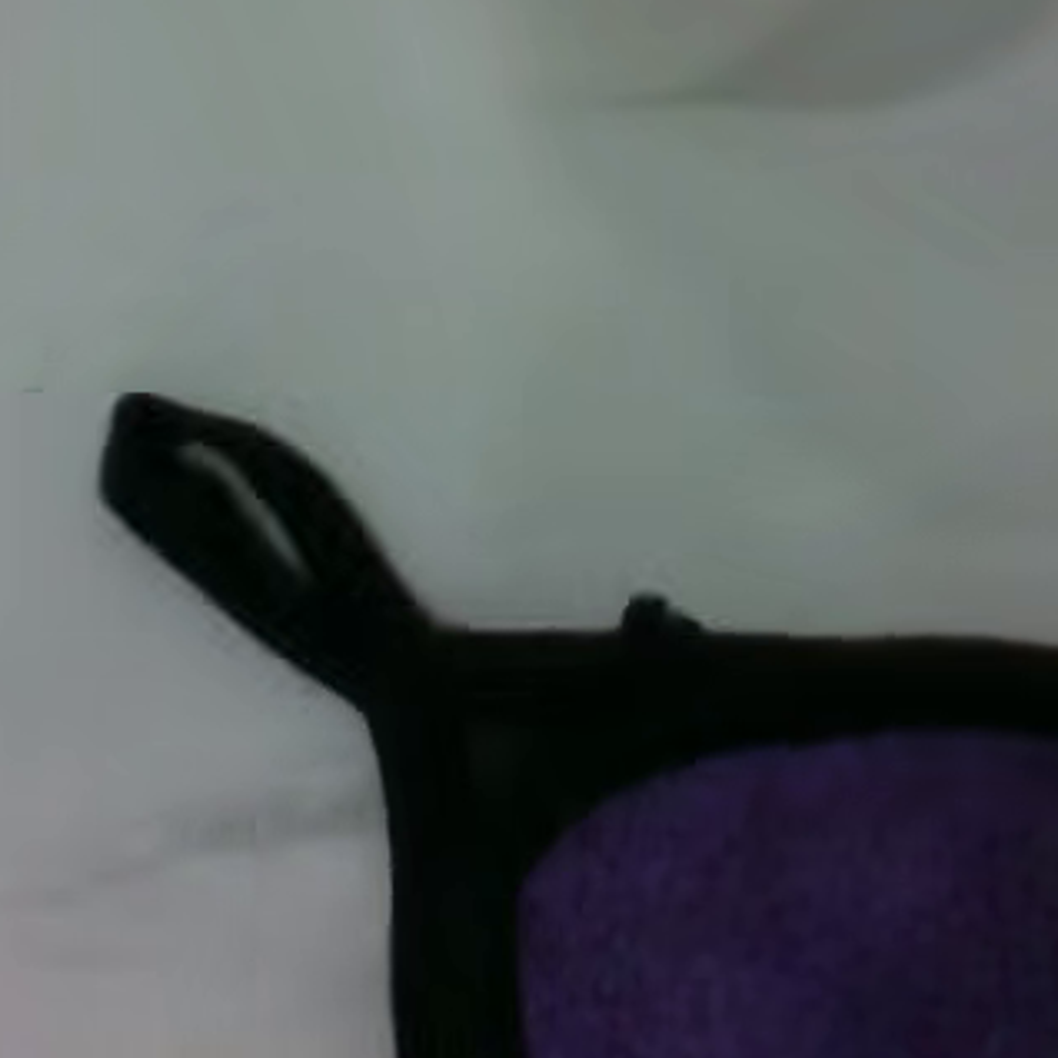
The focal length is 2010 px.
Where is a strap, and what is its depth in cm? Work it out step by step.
Location: (221, 497)
Opposite edges: (209, 599), (314, 470)
Apparent size = √((314 − 209)² + (599 − 470)²) = 166 px
Physical size ≈ 2.3 cm
Distance = focal length × physical size ÷ apparent size = 2010 × 2.3 ÷ 166 = 27.8 cm
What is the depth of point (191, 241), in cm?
29.8
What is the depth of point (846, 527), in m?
0.273
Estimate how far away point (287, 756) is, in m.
0.282
